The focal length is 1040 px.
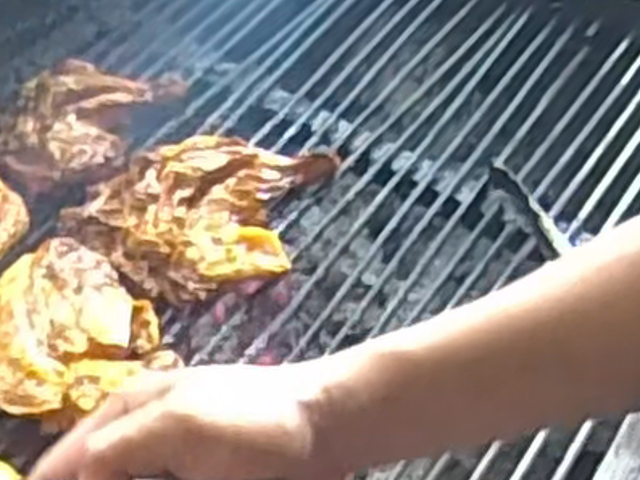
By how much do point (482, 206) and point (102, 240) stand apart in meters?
0.262

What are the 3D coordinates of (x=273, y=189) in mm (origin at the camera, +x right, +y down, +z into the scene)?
(-32, -36, 735)

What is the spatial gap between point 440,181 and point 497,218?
0.173ft

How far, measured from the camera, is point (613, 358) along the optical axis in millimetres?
436

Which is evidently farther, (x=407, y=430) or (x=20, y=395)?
(x=20, y=395)

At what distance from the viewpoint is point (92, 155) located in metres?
0.755

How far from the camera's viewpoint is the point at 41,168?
75.1cm

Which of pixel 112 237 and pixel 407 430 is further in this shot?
pixel 112 237

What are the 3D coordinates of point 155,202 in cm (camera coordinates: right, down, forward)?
(-11.0, -2.6, 71.9)

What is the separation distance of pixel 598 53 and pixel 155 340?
1.383 ft

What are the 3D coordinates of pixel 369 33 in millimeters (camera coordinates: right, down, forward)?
(42, -172, 860)

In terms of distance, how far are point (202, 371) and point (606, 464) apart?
0.276m

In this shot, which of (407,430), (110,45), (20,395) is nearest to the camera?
(407,430)

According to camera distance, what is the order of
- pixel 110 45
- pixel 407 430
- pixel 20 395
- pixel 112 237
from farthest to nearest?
pixel 110 45, pixel 112 237, pixel 20 395, pixel 407 430

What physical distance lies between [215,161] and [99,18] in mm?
224

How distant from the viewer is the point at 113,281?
68.1cm

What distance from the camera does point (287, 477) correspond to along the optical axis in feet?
1.430

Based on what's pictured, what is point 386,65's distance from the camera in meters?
0.838

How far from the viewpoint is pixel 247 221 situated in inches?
28.44

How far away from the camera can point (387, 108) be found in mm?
808

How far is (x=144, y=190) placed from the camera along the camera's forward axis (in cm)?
72.4

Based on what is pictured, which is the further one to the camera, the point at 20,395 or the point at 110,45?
the point at 110,45

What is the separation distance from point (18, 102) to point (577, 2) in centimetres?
45.6
